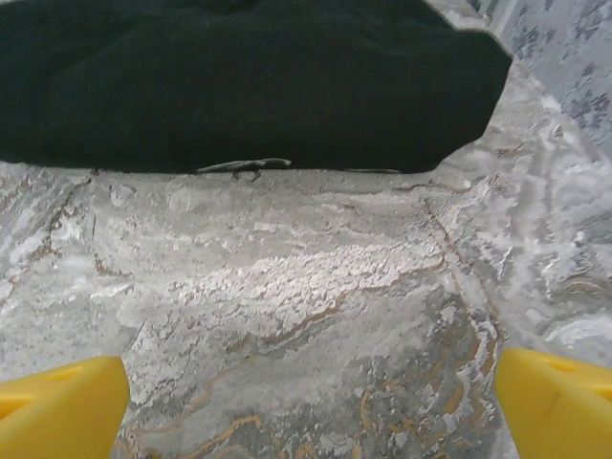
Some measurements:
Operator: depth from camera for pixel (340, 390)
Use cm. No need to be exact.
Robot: About 14 cm.
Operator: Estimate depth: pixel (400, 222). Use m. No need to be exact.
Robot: About 0.19 m.
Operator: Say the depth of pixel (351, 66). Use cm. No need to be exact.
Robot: About 17 cm.
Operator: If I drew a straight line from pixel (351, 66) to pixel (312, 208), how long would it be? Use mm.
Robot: About 69 mm.
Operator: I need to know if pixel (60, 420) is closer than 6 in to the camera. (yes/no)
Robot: Yes.
